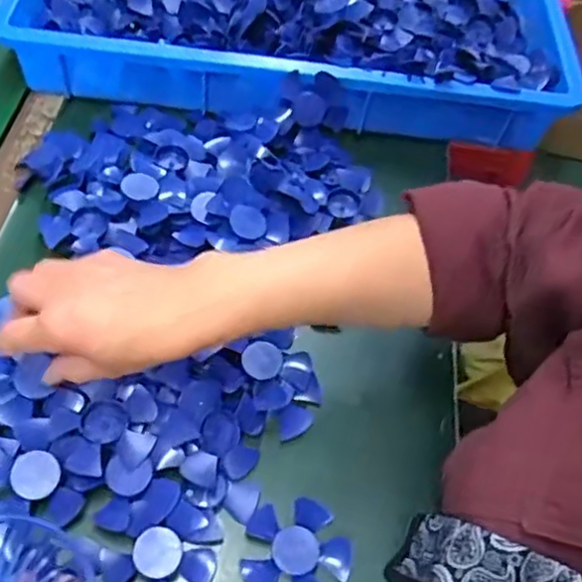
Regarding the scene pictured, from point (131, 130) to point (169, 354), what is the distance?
33.7 centimetres

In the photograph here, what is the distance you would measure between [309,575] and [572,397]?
0.211 m

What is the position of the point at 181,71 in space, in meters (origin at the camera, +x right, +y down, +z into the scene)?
(-0.106, -0.211, 0.646)

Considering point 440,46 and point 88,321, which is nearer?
point 88,321

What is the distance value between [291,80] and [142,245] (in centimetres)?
23.0

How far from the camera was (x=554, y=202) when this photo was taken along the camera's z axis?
0.412 m

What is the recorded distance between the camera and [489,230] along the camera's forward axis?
0.413 metres

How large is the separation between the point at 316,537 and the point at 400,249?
20.2cm

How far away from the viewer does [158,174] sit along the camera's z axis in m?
0.576

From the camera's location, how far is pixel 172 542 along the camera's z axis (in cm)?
42.7

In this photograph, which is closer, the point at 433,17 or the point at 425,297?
the point at 425,297

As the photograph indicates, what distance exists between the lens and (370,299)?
17.14 inches

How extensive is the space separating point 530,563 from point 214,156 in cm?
44.3

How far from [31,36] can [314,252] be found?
40.2 cm

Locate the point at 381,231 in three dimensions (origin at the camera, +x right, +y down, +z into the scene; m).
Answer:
(0.058, -0.038, 0.435)

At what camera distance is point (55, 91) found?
2.208 ft

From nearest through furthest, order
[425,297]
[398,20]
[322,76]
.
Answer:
[425,297]
[322,76]
[398,20]

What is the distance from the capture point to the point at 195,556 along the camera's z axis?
1.418 feet

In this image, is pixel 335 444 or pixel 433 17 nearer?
pixel 335 444

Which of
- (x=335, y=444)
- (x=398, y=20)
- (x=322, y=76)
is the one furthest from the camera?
(x=398, y=20)

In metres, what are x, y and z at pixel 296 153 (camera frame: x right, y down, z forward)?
(0.005, -0.135, 0.662)

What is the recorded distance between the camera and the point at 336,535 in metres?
0.456

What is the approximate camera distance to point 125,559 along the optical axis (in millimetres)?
428
